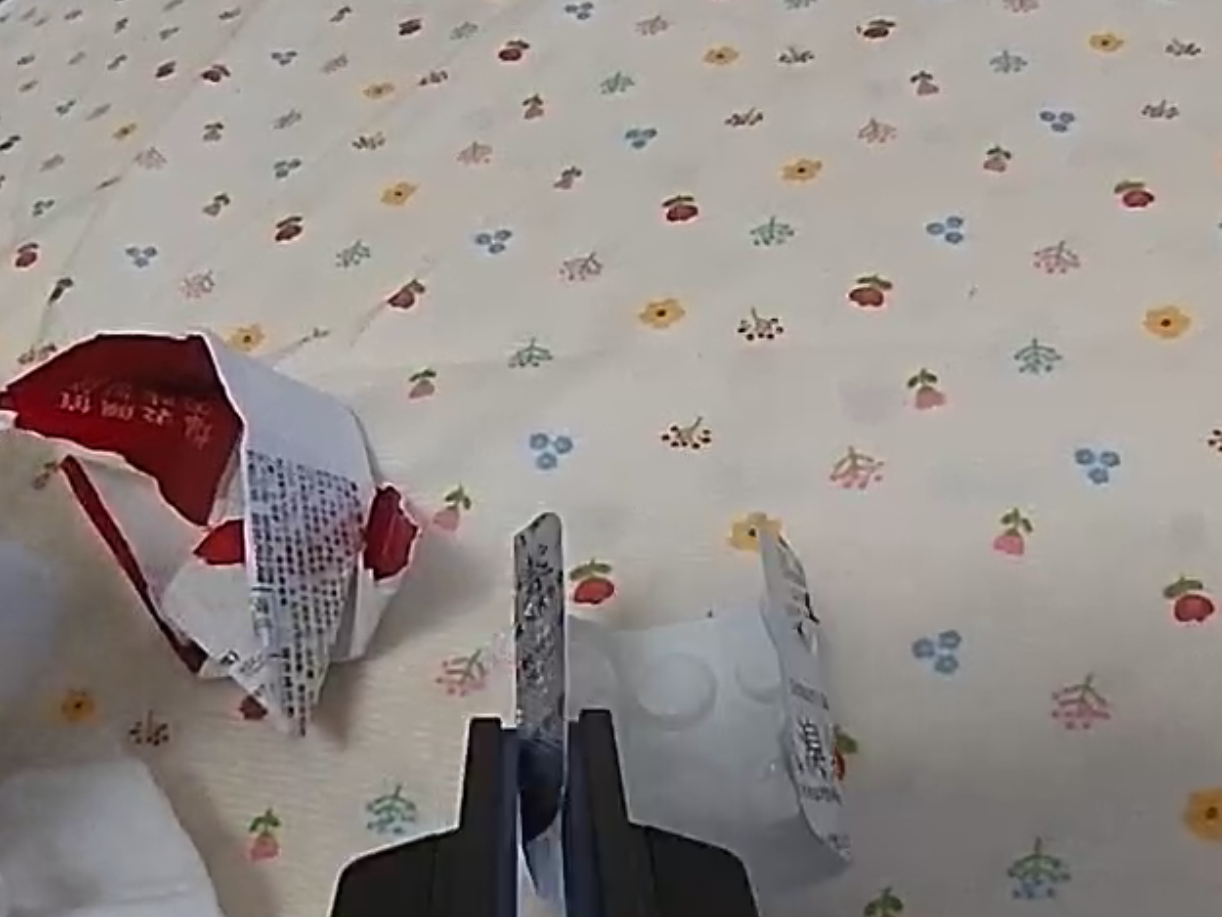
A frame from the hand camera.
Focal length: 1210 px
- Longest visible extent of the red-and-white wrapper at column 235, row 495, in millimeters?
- It measures roughly 62 mm.
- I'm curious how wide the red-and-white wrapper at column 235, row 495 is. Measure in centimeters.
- 4.3 cm wide.
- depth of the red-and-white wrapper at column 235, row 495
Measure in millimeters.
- It's about 166 mm away.
